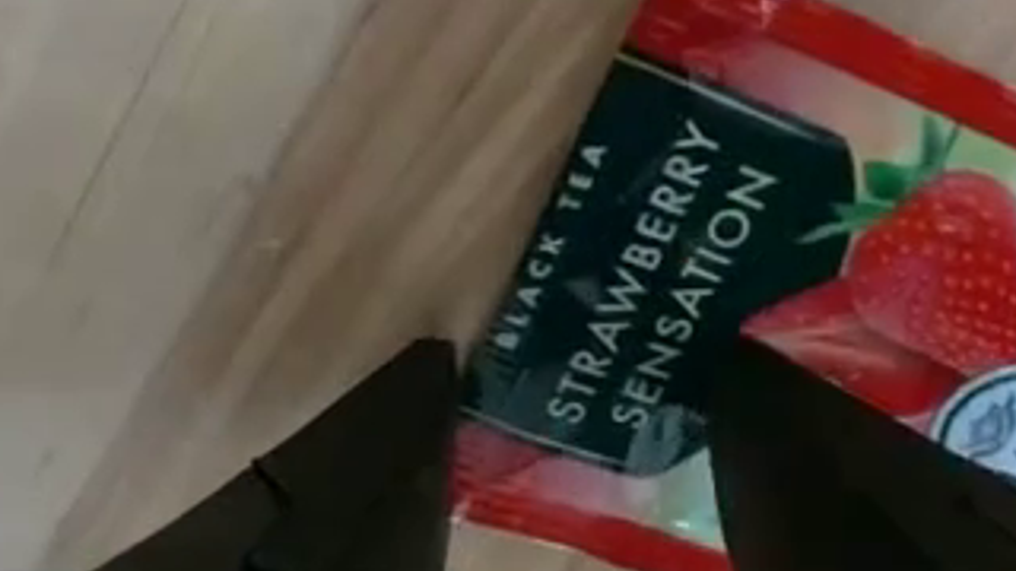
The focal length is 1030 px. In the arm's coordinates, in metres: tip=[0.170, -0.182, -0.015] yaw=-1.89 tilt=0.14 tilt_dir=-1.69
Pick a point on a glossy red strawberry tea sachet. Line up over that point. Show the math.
Glossy red strawberry tea sachet: pixel (827, 198)
Going straight down, the gripper lands at: (586, 388)
Offset right in the picture ~ 0.022 m
Offset up in the picture ~ 0.022 m
Picture right, in the arm's axes = (cos(yaw), sin(yaw)) = (cos(-1.89), sin(-1.89)) = (-0.314, -0.949)
Picture up, in the arm's axes = (-sin(yaw), cos(yaw)) = (0.949, -0.314)
Move = offset right * picture right + offset up * picture up = 0.022 * (-0.314, -0.949) + 0.022 * (0.949, -0.314) = (0.014, -0.028) m
Target = tip + move = (0.170, -0.182) + (0.014, -0.028) = (0.184, -0.210) m
Length of the move = sqrt(0.014**2 + (-0.028)**2) = 0.031 m
Lined up already (within 0.02 m)? 0.031 >= 0.02, so no
